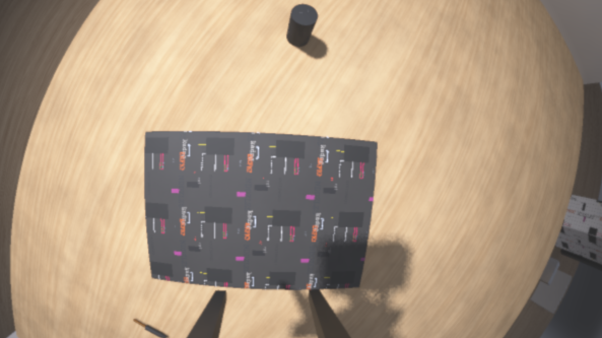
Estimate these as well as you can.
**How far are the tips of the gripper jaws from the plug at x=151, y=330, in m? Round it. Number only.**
0.23

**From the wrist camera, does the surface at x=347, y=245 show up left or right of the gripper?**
right

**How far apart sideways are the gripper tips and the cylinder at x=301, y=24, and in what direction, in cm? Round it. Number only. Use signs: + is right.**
+3

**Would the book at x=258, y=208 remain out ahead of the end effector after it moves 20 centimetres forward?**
no

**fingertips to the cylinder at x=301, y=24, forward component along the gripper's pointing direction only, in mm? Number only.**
86

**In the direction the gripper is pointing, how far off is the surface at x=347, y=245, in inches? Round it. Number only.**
4

